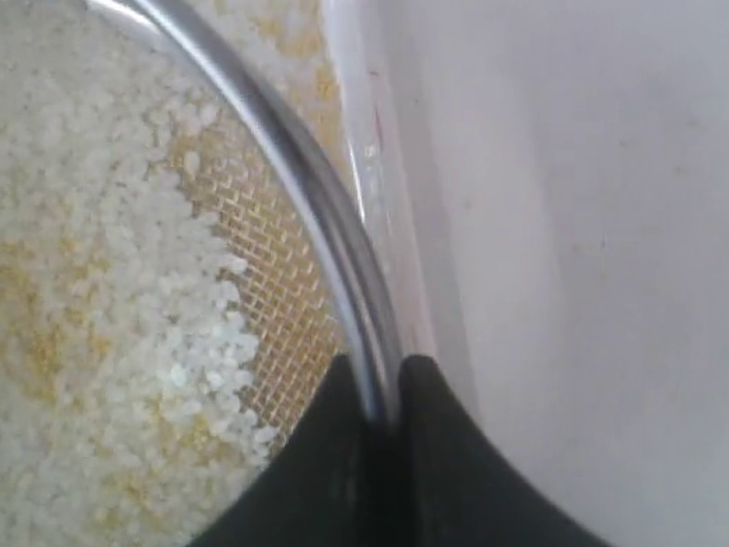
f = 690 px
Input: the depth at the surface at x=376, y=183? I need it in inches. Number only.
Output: 7.2
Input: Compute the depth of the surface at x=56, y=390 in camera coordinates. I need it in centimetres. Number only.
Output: 15.7
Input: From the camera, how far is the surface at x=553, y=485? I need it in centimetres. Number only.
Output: 19.2
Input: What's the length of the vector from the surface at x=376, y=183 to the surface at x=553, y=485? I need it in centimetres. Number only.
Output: 9.5
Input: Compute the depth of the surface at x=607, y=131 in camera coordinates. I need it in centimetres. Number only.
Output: 17.7
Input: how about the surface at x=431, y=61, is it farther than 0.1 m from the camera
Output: yes
